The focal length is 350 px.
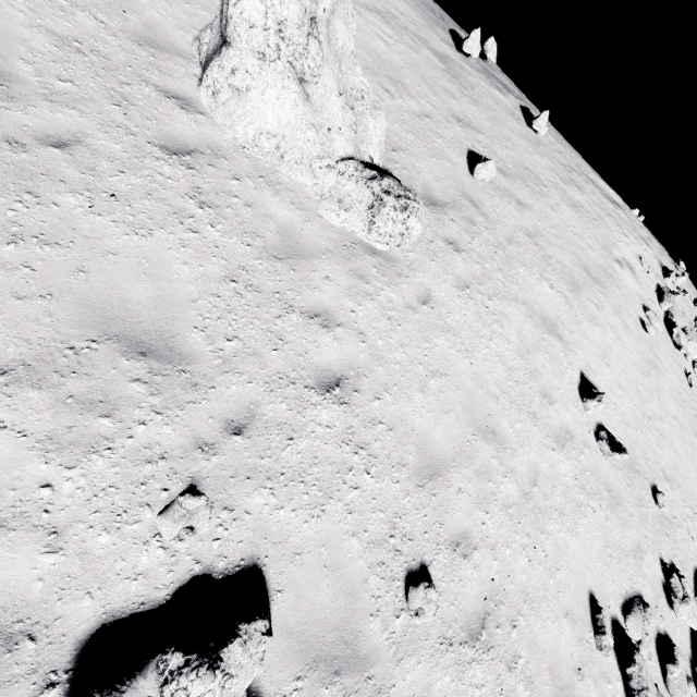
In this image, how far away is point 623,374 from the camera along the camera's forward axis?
10.7 m

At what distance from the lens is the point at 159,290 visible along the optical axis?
4.26 metres

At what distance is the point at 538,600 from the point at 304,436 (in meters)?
5.10

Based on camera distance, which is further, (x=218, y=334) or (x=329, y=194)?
(x=329, y=194)

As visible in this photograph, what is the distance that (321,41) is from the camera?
602cm

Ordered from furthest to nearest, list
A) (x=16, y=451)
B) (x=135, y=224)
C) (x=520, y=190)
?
(x=520, y=190), (x=135, y=224), (x=16, y=451)

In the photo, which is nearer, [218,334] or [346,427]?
[218,334]

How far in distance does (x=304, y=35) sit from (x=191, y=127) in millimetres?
2338

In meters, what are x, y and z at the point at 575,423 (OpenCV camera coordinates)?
(5.45, 1.79, 8.36)

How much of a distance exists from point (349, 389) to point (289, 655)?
3.11 meters

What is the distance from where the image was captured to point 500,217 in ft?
32.0

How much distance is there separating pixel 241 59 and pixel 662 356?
16297mm

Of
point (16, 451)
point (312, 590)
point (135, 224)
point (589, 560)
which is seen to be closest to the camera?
point (16, 451)

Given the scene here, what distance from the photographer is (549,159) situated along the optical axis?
1332cm

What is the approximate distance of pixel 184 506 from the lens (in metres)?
3.59

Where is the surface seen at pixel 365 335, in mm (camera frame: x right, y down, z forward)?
(281, -208, 5797)

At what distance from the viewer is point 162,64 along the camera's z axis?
5652 mm

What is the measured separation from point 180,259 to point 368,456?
371 cm

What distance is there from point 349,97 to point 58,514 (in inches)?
312

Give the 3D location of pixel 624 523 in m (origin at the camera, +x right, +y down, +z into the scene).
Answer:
(6.44, 4.08, 8.12)

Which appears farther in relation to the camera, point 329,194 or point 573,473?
point 573,473

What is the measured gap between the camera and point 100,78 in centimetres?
496

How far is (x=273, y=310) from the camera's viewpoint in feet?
16.5
